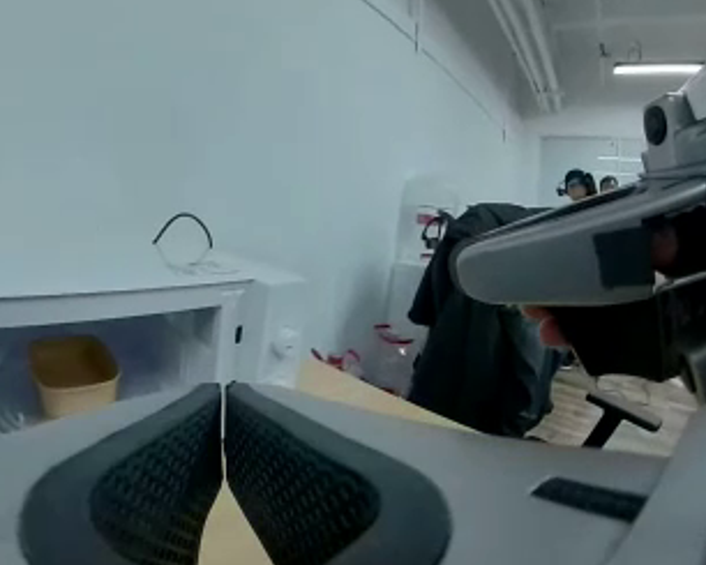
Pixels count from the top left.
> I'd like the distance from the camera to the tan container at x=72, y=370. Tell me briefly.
Depth: 42cm.
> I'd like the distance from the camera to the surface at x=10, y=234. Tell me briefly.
About 49cm.
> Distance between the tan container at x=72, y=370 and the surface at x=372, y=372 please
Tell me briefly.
It comes to 173cm.
